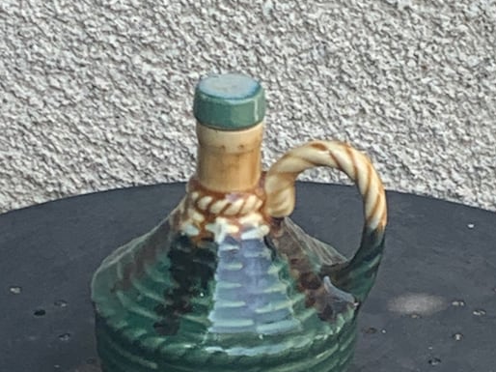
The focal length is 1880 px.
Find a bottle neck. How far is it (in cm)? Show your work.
Pixel: (229, 158)
Endpoints: (202, 186), (262, 123)
Size in pixels = √((262 − 202)² + (186 − 123)²) = 87 px
Physical size ≈ 4.4 cm
Depth = focal length × physical size ÷ size in pixels = 1880 × 4.4 ÷ 87 = 95.1 cm
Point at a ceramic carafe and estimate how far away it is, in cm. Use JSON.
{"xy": [234, 303], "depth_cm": 94.7}
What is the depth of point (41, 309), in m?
1.146
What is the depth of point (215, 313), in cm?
94.6
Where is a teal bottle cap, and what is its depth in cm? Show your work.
Pixel: (229, 101)
Endpoints: (194, 100), (264, 102)
Size in pixels = √((264 − 194)² + (102 − 100)²) = 70 px
Physical size ≈ 3.5 cm
Depth = focal length × physical size ÷ size in pixels = 1880 × 3.5 ÷ 70 = 94.0 cm
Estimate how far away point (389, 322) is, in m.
1.150
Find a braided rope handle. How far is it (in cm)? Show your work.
Pixel: (329, 160)
Endpoints: (268, 170), (383, 188)
Size in pixels = √((383 − 268)² + (188 − 170)²) = 116 px
Physical size ≈ 5.9 cm
Depth = focal length × physical size ÷ size in pixels = 1880 × 5.9 ÷ 116 = 95.6 cm
